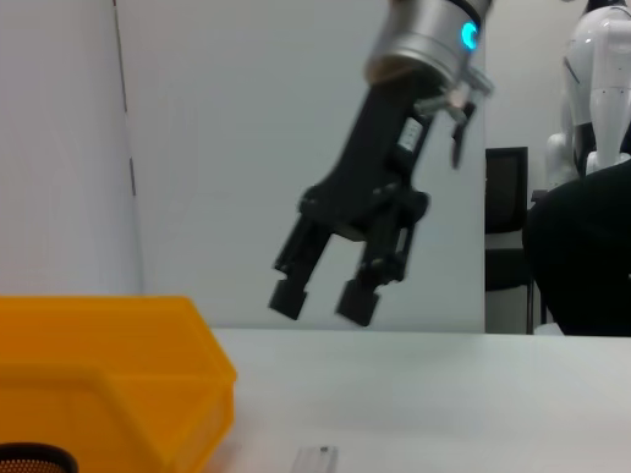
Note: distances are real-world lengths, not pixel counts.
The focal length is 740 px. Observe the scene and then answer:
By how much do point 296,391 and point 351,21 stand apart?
15.24 inches

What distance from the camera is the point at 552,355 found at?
73.4 cm

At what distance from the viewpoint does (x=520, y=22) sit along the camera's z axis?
2657 mm

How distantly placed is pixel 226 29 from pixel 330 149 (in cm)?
17.1

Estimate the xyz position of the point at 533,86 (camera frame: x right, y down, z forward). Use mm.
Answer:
(777, -537, 2693)

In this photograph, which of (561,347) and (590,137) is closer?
(561,347)

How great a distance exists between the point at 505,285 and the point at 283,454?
2.043 metres

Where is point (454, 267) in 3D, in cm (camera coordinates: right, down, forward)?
(15.2, 3.4, 81.8)

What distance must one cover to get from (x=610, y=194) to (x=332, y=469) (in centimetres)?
84.2

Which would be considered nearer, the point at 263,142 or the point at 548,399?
the point at 548,399

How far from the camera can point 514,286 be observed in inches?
97.83

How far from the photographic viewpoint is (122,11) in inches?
32.63

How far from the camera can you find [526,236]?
4.182ft

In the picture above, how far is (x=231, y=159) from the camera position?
2.759 ft

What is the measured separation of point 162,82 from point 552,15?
7.001 ft

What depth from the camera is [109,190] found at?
818 millimetres

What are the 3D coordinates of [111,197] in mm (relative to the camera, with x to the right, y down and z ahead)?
(-225, -43, 825)

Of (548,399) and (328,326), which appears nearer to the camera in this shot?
(548,399)

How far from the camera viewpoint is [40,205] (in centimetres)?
69.2

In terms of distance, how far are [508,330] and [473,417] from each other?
202.5cm

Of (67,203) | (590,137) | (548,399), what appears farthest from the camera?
(590,137)

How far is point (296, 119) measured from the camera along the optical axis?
2.685 ft

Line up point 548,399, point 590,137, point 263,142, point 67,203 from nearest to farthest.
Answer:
1. point 548,399
2. point 67,203
3. point 263,142
4. point 590,137
